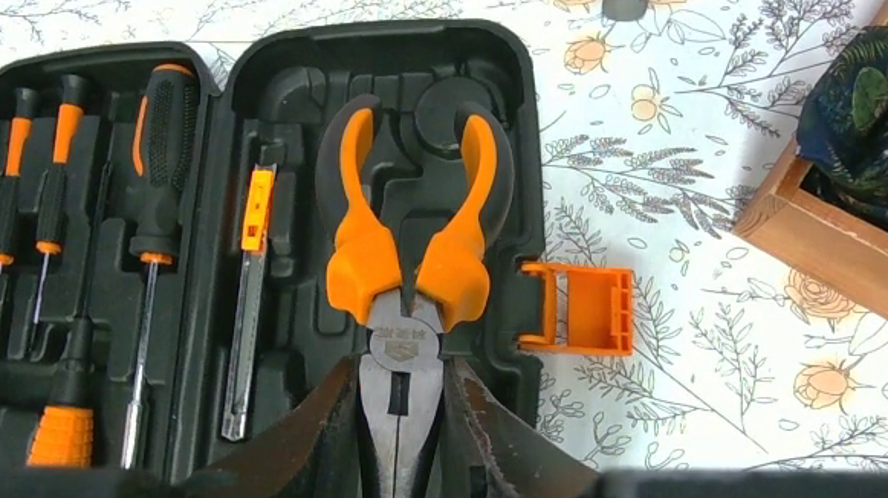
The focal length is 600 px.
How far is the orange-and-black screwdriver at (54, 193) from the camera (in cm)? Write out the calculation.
Real size ≈ 13.1 cm
Opposite edges: (34, 324), (74, 75)
Apparent size = sqrt((74 - 34)^2 + (324 - 75)^2) = 252 px
Depth = focal length * real size / apparent size = 600 * 13.1 / 252 = 31.2 cm
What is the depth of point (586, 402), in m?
0.25
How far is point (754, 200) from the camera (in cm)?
22.7
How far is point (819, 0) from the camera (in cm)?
25.6
